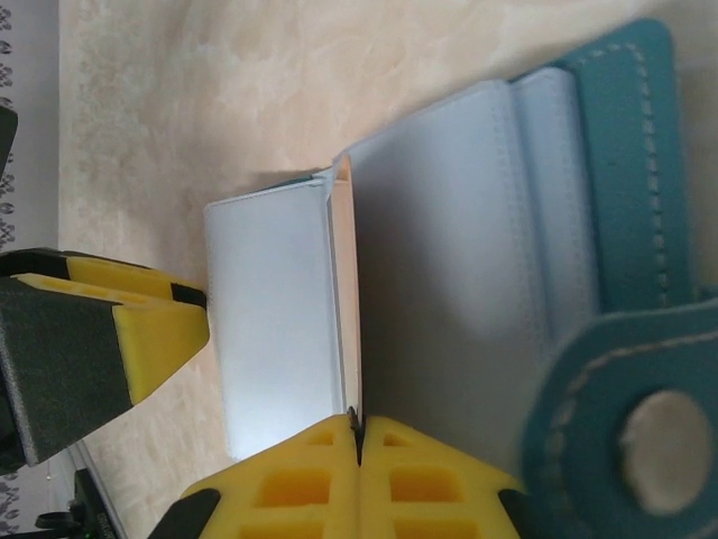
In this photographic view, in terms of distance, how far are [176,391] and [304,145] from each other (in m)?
0.168

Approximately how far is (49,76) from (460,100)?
1.983 ft

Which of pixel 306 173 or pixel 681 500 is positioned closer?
pixel 681 500

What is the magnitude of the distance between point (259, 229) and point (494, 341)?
8.6 cm

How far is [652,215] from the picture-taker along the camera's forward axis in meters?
0.070

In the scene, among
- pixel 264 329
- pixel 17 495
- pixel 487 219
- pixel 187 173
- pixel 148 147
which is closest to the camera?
pixel 487 219

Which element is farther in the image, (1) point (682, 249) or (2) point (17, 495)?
(2) point (17, 495)

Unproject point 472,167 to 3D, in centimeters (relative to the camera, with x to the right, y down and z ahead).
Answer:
(2.5, -2.3, 9.5)

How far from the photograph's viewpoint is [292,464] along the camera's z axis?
2.78 inches

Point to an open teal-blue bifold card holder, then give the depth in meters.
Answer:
(449, 225), 0.103 meters

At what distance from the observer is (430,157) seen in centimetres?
10.5

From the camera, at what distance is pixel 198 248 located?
0.718 ft

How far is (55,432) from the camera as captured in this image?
140 millimetres

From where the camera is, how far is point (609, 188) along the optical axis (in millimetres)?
74

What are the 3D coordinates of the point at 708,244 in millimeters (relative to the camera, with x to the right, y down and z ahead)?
(57, -5, 72)

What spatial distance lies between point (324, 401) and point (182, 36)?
0.203 meters

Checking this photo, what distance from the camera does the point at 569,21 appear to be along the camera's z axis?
8.6cm

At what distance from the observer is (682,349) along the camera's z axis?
0.070 metres
